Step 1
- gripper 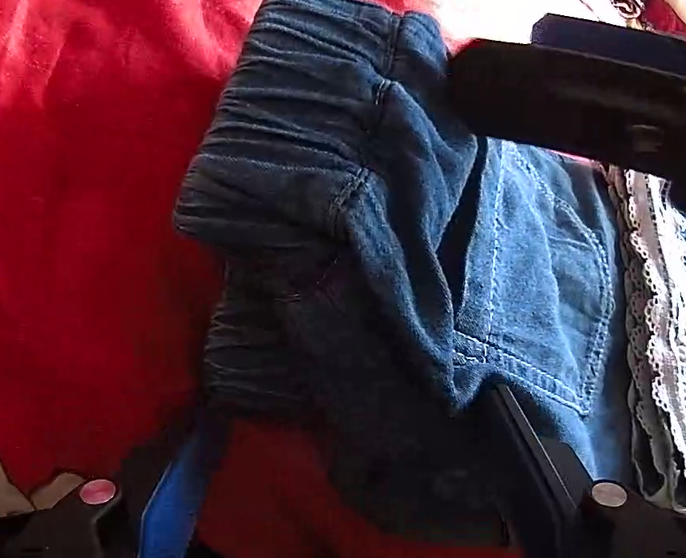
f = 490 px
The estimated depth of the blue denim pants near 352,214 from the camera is 95 millimeters.
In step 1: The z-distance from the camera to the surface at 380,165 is 103 millimeters.
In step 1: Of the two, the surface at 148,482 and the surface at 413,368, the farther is the surface at 413,368.
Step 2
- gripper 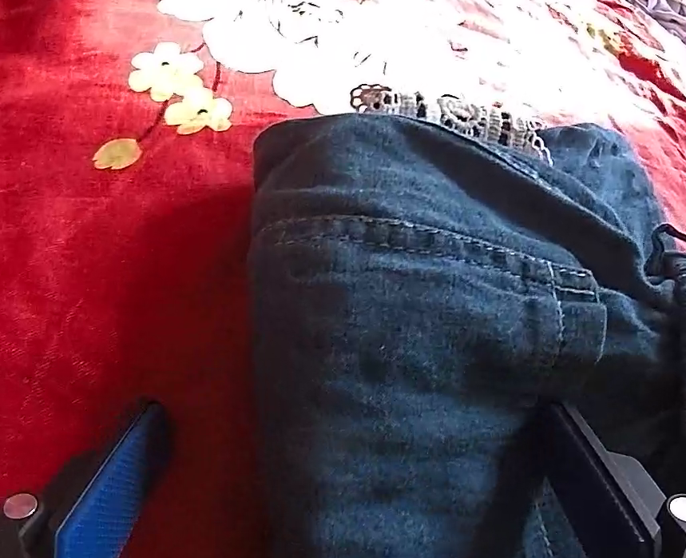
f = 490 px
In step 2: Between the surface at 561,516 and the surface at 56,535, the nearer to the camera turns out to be the surface at 56,535.
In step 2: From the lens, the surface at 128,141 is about 149 millimeters away.
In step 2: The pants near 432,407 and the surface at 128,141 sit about 127 millimeters from each other.
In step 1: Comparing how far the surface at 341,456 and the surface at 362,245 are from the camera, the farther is the surface at 341,456.
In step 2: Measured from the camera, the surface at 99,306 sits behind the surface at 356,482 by 33 millimeters.
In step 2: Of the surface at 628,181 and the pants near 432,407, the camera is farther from the surface at 628,181.
